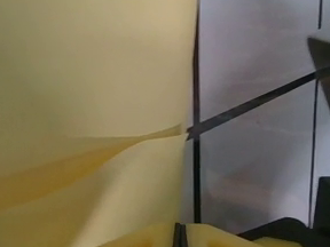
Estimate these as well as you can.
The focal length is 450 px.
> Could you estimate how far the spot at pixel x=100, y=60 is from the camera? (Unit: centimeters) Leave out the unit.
10.9
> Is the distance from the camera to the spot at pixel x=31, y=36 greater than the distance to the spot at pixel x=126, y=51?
no
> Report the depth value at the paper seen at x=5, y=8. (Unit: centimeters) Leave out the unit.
8.7
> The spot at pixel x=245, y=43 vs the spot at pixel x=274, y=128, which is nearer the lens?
spot at pixel x=245, y=43
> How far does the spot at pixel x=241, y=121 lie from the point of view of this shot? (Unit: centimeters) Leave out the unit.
16.8
